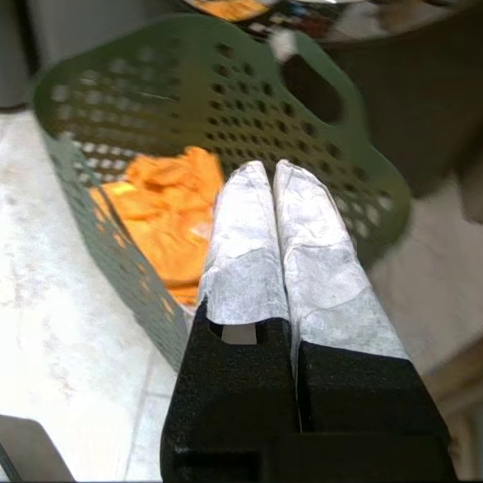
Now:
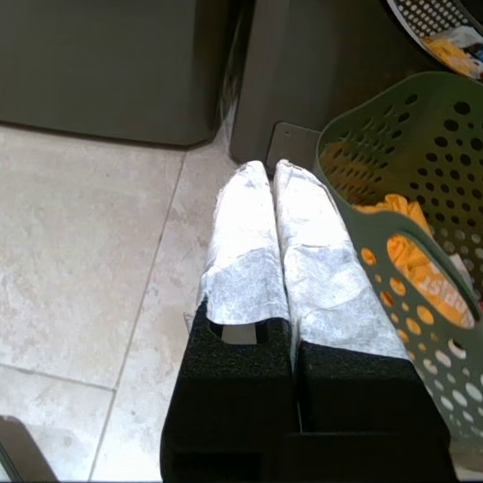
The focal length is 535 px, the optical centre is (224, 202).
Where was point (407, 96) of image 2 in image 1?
[165, 41]
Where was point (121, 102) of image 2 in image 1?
out of view
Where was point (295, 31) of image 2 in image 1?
out of view
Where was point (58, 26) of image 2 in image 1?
out of view
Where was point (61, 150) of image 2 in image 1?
out of view
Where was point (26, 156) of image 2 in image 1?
out of view
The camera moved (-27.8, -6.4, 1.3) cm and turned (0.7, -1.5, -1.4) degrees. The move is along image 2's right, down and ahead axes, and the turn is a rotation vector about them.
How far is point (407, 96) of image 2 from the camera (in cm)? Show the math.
Same point in image 1: (165, 41)
Lens distortion: small
Corrected for the turn = (165, 41) rotated by (-0.7, 1.5, 1.4) degrees = (183, 47)
Parallax in x = 183 - 407 = -224 px
Pixels from centre = 183 - 224 = -41 px
Depth = (focal length × move right - pixels from centre × move ahead) / parallax = (535 × (-27.8) - (-41) × 1.3) / (-224) = (-14873 - (-53.3)) / (-224) = -14819.7 / (-224) = 66.2 cm
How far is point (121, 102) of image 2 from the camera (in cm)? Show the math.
Same point in image 1: out of view, so can't triangulate
Estimated depth ≈ 83.5 cm
